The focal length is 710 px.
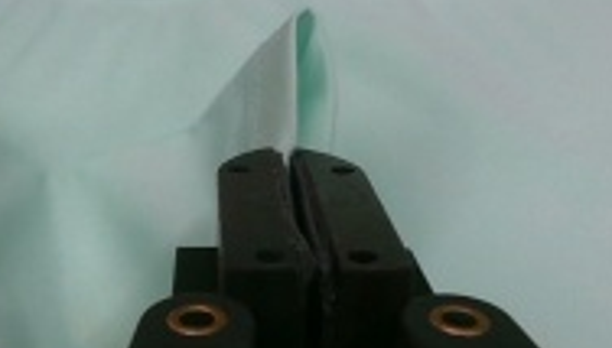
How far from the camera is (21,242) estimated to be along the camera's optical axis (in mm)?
128

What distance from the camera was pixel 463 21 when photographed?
0.582 feet

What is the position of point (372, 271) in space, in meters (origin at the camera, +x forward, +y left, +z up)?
(0.081, -0.007, -0.011)

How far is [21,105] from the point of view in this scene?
6.15 inches

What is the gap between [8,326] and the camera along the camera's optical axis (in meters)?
0.115

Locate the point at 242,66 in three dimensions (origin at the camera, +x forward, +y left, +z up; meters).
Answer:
(0.163, 0.015, 0.025)

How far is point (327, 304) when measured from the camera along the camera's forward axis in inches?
3.26

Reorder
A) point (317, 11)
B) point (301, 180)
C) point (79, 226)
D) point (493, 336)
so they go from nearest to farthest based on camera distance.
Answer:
1. point (493, 336)
2. point (301, 180)
3. point (79, 226)
4. point (317, 11)

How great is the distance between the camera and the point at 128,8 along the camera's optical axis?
17.3 centimetres

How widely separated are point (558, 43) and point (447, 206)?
54 millimetres

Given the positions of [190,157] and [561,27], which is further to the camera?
[561,27]

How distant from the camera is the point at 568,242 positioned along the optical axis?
147mm

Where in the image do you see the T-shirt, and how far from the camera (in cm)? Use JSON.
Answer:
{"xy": [551, 190], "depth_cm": 15.4}

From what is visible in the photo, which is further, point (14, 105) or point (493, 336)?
point (14, 105)

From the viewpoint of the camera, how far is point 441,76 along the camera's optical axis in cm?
16.8

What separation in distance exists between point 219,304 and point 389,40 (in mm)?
111

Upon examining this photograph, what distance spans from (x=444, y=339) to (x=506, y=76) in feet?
0.356

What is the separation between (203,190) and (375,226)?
0.056m
